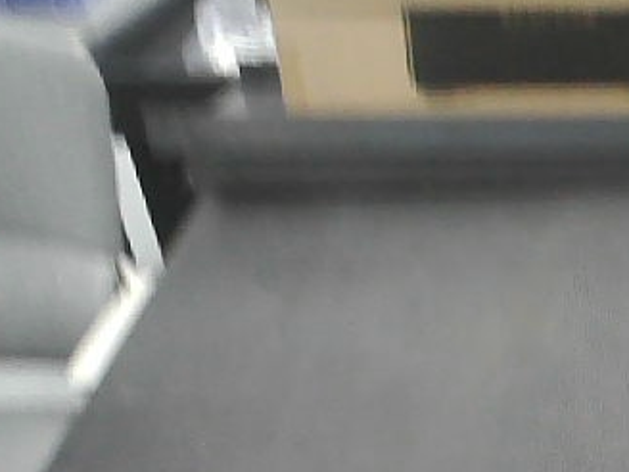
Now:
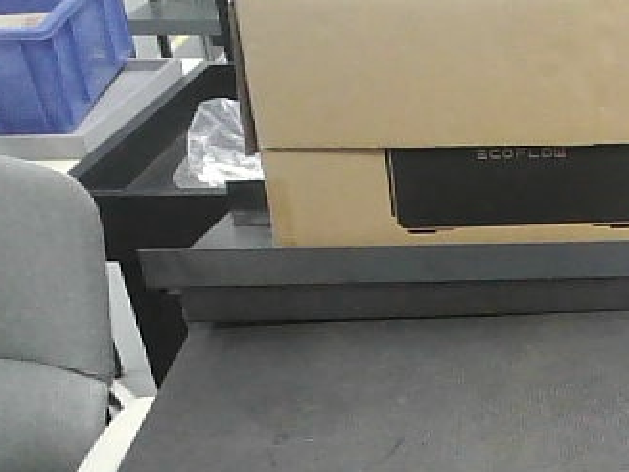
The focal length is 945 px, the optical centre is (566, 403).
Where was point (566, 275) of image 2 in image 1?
[594, 147]
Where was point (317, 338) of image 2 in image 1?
[330, 210]
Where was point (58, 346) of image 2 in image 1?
[64, 226]
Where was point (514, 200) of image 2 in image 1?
[540, 64]
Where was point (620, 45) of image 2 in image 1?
out of view
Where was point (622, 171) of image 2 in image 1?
out of view
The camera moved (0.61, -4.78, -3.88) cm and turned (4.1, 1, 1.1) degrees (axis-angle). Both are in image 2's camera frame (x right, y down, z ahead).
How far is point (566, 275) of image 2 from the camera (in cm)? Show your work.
Match in image 1: (594, 147)
Lens distortion: small
Without the rotation = (594, 147) rotated by (-4.1, -1, -1.1) degrees = (573, 218)
Disparity in y = 218 - 275 = -57 px
Pixels from centre = 218 - 403 = -185 px
Depth = (focal length × move down - pixels from centre × move ahead) / disparity = (945 × (-4.78) - (-185) × (-3.88)) / (-57) = (-4517.1 - 717.8) / (-57) = -5234.9 / (-57) = 91.8 cm
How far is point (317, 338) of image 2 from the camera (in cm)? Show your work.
Match in image 1: (330, 210)
Lens distortion: small
Without the rotation = (330, 210) rotated by (-4.1, -1, -1.1) degrees = (312, 284)
Disparity in y = 284 - 338 = -54 px
Pixels from centre = 284 - 403 = -119 px
Depth = (focal length × move down - pixels from centre × move ahead) / disparity = (945 × (-4.78) - (-119) × (-3.88)) / (-54) = (-4517.1 - 461.72) / (-54) = -4978.82 / (-54) = 92.2 cm
